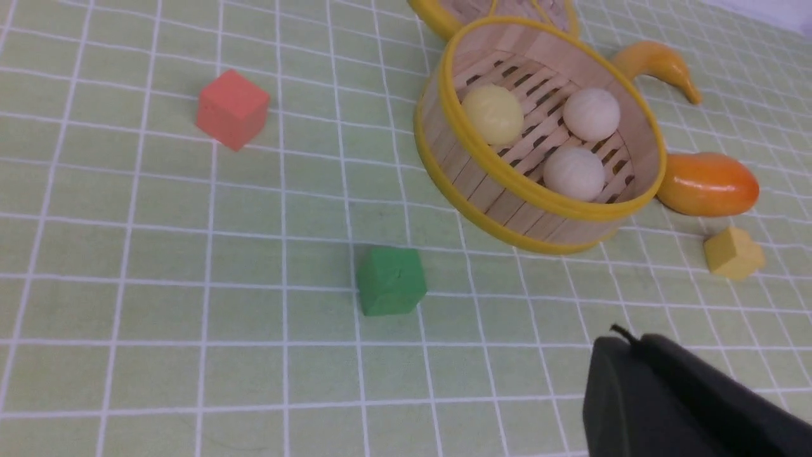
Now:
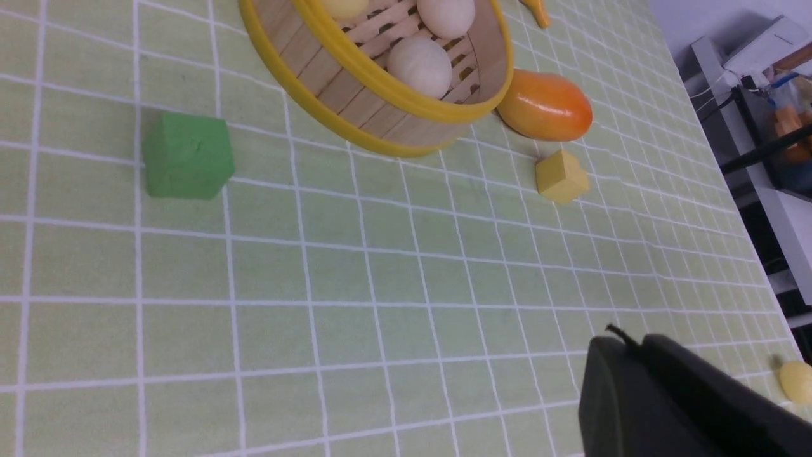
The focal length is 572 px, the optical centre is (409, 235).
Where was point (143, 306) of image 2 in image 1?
[366, 408]
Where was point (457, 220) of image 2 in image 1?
[626, 309]
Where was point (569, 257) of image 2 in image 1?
[753, 335]
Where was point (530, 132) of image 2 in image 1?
[693, 212]
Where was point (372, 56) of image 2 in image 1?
[529, 170]
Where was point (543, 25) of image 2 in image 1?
[695, 101]
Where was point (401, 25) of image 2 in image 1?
[553, 136]
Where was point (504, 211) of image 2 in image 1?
[673, 294]
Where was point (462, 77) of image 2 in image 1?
[615, 171]
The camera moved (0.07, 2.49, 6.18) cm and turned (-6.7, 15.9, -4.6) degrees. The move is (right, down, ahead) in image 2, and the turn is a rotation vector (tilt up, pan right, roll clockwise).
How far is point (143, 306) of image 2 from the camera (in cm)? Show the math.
In image 1: (366, 408)
Lens distortion: small
With the camera's turn undone = (366, 408) rotated by (6.7, -15.9, 4.6) degrees = (190, 335)
Parallax in x = 190 − 143 = 47 px
Pixels from centre = 190 − 409 = -219 px
Depth = (focal length × move right − pixels from centre × move ahead) / parallax = (572 × 0.07 − (-219) × 6.18) / 47 = (40.04 − (-1353.42)) / 47 = 1393.46 / 47 = 29.6 cm
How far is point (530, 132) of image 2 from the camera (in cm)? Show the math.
In image 1: (693, 212)
Lens distortion: small
With the camera's turn undone = (693, 212) rotated by (6.7, -15.9, 4.6) degrees = (520, 164)
Parallax in y = 164 − 132 = 32 px
Pixels from centre = 164 − 235 = -71 px
Depth = (focal length × move down − pixels from centre × move ahead) / parallax = (572 × 2.49 − (-71) × 6.18) / 32 = (1424.28 − (-438.78)) / 32 = 1863.06 / 32 = 58.2 cm
